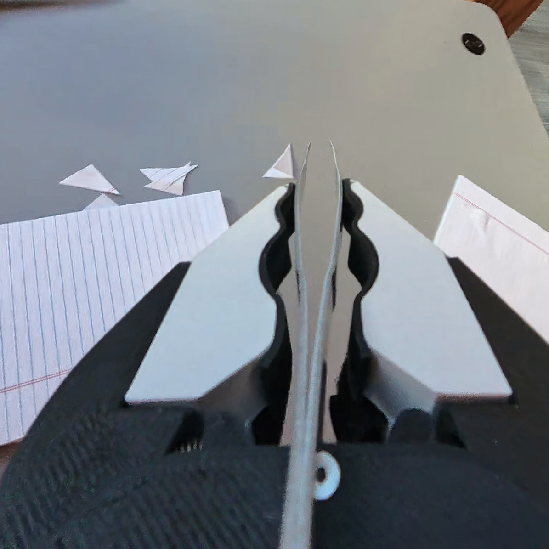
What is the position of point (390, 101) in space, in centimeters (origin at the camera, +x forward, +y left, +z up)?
(34.8, -12.2, 18.3)

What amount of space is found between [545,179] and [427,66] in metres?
0.186

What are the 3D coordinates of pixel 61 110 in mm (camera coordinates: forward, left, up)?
(287, 157, 127)

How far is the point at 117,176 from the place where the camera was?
0.285m

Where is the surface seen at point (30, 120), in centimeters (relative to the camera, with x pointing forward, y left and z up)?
(28.2, 17.4, 11.7)

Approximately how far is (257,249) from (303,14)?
14.59 inches

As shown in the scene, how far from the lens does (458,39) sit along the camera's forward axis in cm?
39.0

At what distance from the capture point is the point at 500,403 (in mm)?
62

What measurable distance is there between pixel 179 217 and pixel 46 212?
0.085 meters

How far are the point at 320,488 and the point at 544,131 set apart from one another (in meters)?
0.499

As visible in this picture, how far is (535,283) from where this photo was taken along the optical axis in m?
0.330

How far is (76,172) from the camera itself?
28.0 centimetres

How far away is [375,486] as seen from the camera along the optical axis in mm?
53

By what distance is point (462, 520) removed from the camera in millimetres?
48

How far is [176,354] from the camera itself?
0.077 metres

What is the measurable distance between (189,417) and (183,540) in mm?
19

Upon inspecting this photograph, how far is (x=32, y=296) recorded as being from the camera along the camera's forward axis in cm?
25.6
